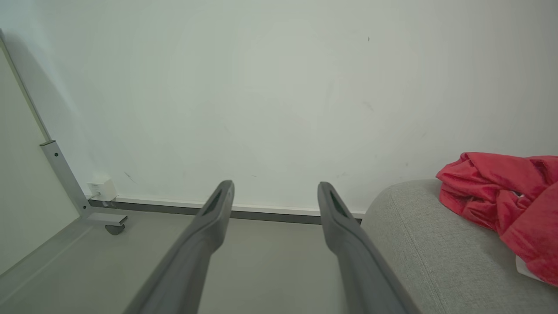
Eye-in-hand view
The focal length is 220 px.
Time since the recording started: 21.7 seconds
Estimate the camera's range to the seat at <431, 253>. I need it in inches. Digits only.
10.8

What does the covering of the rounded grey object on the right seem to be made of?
It seems to be covered in woven fabric.

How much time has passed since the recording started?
21.7 seconds have passed since the recording started.

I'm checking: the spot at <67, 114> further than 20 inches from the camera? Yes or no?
yes

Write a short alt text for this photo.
A gripper's two fingers point towards a plain wall, with crumpled cloth on a rounded, upholstered object to the right.

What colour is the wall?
White

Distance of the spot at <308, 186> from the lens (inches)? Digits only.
29.1

